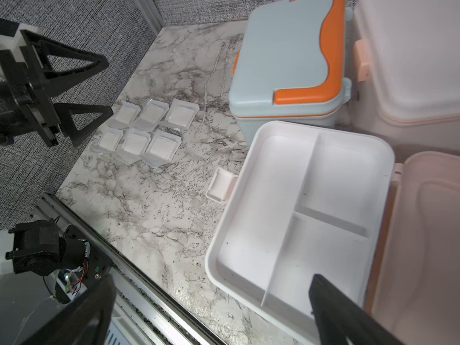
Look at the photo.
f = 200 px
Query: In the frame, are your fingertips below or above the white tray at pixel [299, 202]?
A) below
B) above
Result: A
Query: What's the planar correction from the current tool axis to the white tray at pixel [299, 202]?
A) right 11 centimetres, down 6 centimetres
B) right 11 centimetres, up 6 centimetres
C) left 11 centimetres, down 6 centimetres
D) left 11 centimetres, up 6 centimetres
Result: A
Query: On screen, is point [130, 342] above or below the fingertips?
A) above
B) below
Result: B
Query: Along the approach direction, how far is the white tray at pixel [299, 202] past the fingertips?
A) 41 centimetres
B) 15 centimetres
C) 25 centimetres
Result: B
